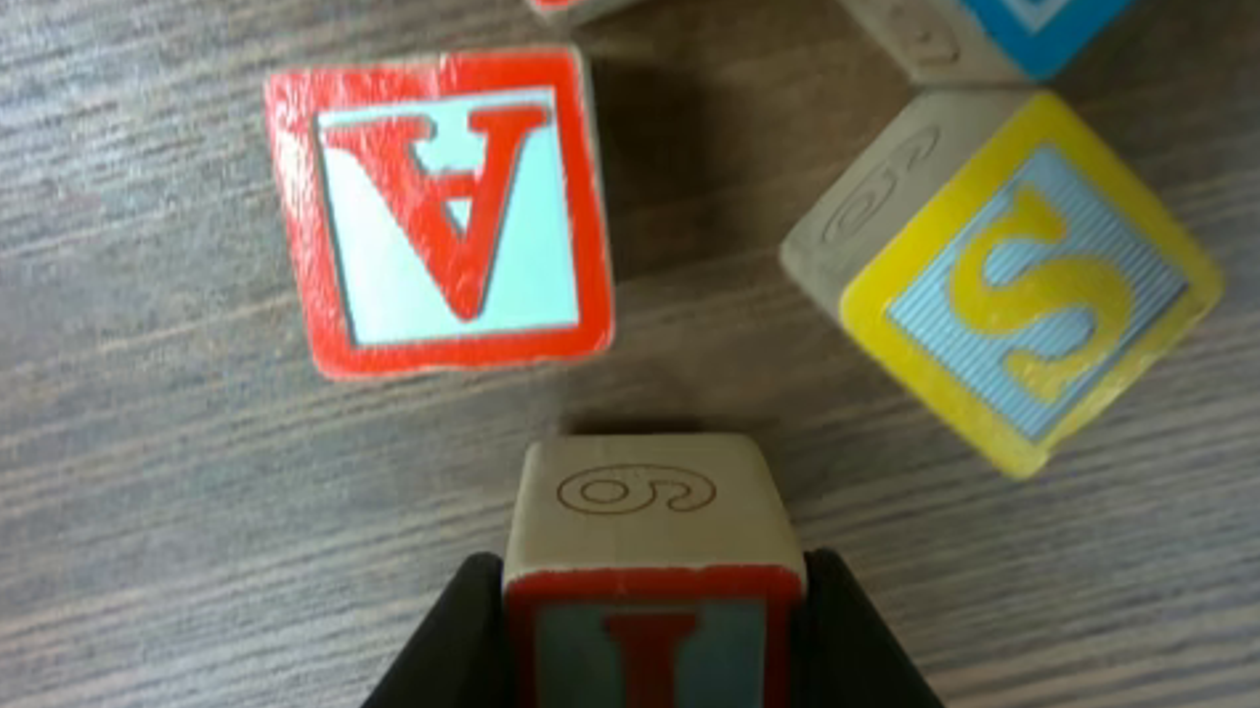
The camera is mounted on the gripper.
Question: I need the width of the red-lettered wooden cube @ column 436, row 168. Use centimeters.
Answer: 2.9

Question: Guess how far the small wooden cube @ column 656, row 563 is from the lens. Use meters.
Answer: 0.082

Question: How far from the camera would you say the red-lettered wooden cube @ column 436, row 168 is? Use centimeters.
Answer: 8.0

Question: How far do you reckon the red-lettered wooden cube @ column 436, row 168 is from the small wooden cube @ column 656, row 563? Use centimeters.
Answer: 4.3

